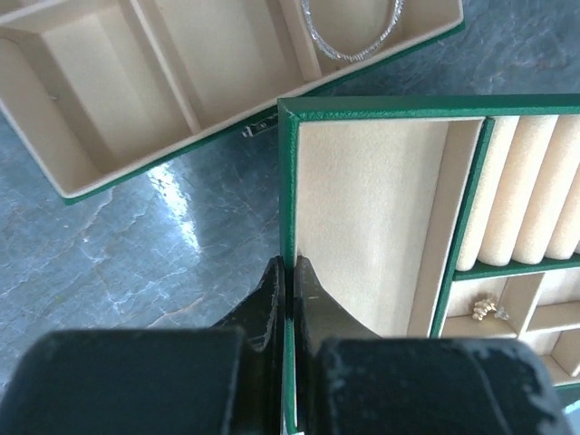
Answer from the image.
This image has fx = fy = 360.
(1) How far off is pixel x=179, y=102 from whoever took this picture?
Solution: ~191 mm.
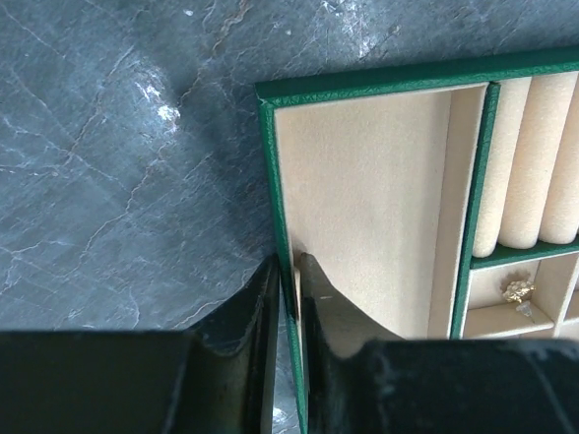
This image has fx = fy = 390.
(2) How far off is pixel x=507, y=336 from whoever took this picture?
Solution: ~170 mm.
